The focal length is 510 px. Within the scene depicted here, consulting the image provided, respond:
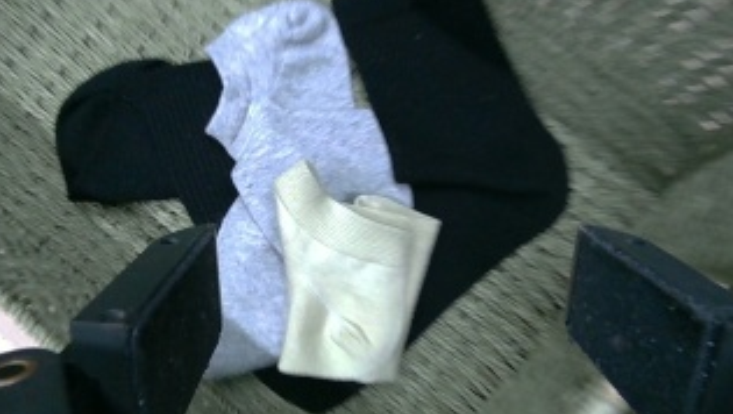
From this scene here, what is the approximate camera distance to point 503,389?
0.236m

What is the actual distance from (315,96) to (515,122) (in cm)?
9.9

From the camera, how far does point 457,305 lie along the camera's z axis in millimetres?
248

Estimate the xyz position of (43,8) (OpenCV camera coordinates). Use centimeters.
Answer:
(-17.8, -11.0, 27.5)

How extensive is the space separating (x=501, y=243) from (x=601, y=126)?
7.7 cm

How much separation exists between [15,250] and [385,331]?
6.98 inches

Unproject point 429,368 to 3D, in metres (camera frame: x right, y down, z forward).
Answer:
(0.031, 0.079, 0.246)

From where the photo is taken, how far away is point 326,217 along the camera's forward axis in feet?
0.703

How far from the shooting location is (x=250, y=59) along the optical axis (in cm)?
24.2

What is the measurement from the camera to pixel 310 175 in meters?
0.210

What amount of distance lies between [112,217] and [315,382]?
5.34 inches

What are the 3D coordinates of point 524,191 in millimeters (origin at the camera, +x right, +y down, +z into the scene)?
(75, -7, 244)

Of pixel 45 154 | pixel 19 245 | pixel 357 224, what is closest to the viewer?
pixel 357 224

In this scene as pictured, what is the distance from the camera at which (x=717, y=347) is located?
0.065 metres

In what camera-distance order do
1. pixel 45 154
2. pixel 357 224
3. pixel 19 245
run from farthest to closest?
pixel 45 154 > pixel 19 245 > pixel 357 224

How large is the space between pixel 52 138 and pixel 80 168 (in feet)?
0.111

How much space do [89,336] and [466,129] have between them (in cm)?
21.2

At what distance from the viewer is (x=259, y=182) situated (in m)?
0.230

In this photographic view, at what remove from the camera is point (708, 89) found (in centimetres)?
22.2

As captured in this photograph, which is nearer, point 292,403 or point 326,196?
point 326,196

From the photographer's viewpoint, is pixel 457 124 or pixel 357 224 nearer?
pixel 357 224

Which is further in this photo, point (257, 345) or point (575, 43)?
point (575, 43)

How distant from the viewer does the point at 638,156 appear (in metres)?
0.252
